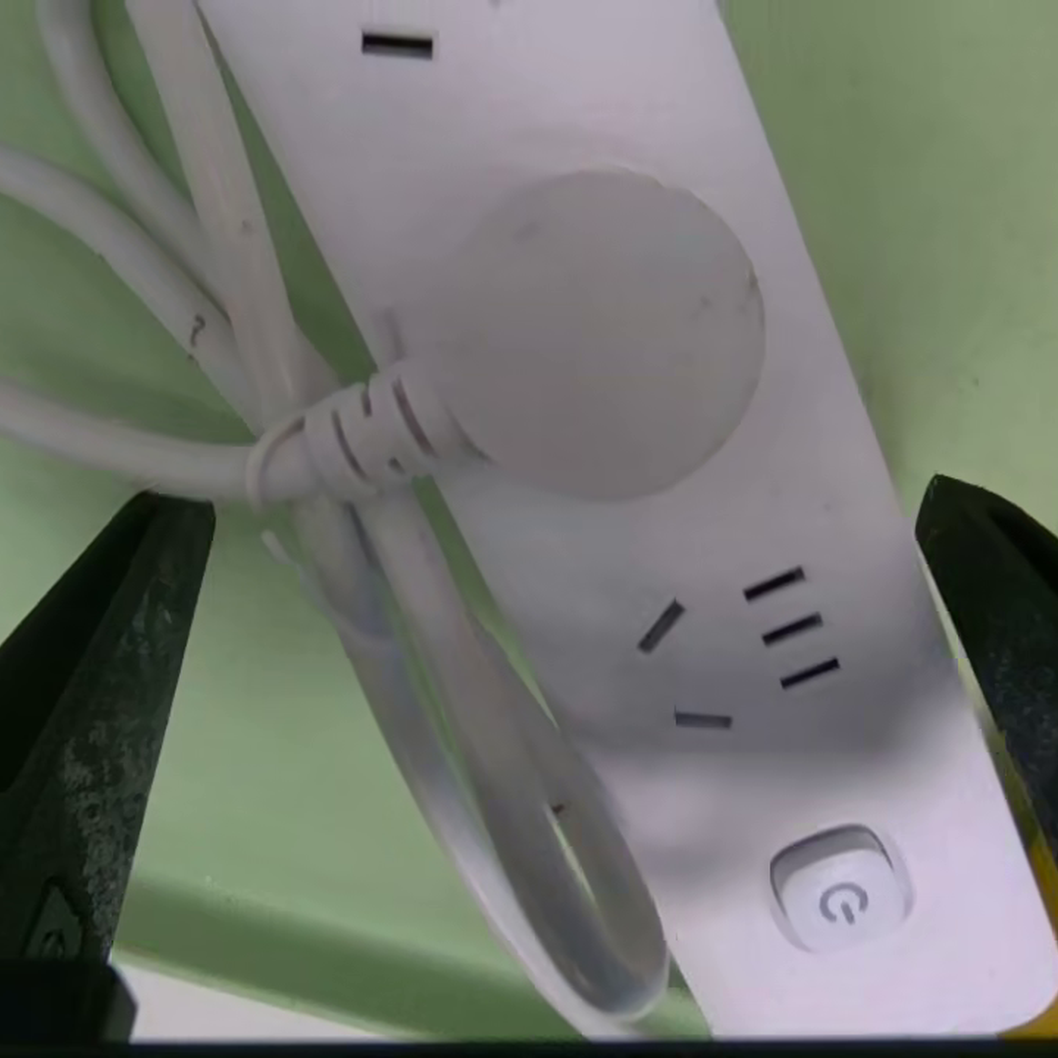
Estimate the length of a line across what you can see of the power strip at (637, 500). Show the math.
True span ≈ 4.7 cm
Opposite edges: (487, 575), (856, 391)
Span in the image = √((856 - 487)² + (575 - 391)²) = 412 px
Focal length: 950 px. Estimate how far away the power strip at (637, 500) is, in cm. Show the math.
Depth = focal length · true span / span in the image = 950 · 4.7 / 412 = 10.8 cm
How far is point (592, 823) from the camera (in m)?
0.11
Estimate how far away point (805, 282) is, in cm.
10.2
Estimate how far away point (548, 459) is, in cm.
9.3
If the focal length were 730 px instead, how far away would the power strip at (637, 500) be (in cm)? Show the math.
Depth = focal length · true span / span in the image = 730 · 4.7 / 412 = 8.3 cm
